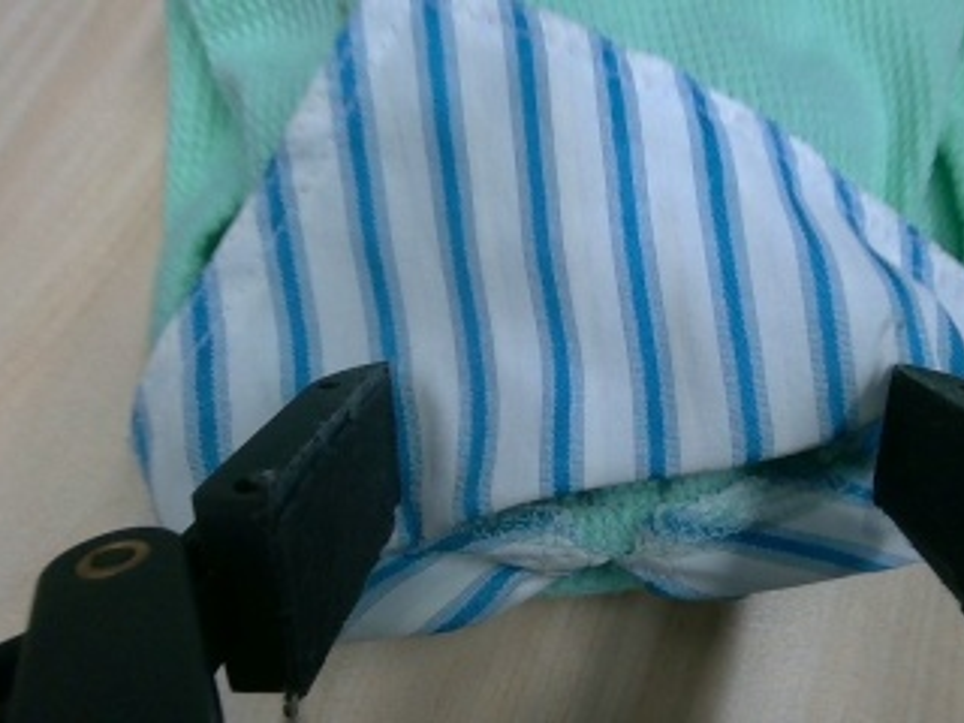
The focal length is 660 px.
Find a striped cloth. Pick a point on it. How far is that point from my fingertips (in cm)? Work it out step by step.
Where the fingertips would meet: pixel (637, 405), depth ≈ 11.4 cm
Striped cloth: pixel (534, 227), depth ≈ 8.7 cm
Forward = object depth - fingertip depth = 8.7 - 11.4 = -2.7 cm
Right of the fingertips ≈ -1.6 cm
Down from the fingertips ≈ -2.5 cm
Distance = √(forward² + right² + down²) = √((-2.7)² + (-1.6)² + (-2.5)²) = 4.0 cm
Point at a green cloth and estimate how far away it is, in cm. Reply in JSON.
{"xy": [866, 70], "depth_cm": 10.7}
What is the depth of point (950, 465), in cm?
7.7
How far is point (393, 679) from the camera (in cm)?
11.5
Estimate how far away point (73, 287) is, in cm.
12.4
